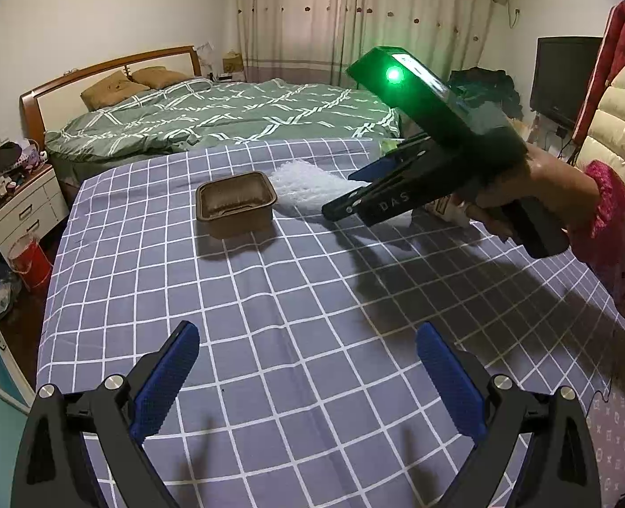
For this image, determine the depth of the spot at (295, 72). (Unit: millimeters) The camera is 2588 mm from the spot at (295, 72).
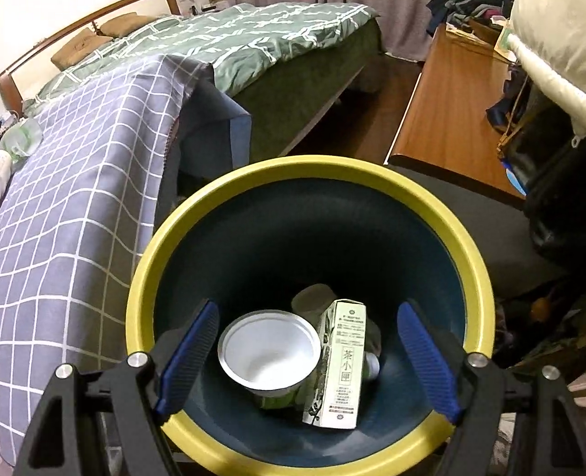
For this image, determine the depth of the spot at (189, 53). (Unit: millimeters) The camera is 886 mm from the spot at (189, 53).
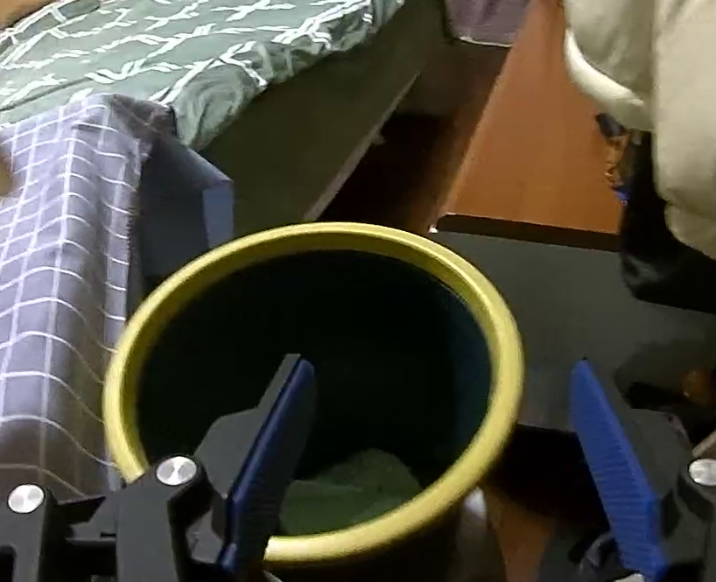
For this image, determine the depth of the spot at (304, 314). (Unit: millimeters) The camera is 393 mm from the spot at (304, 314).
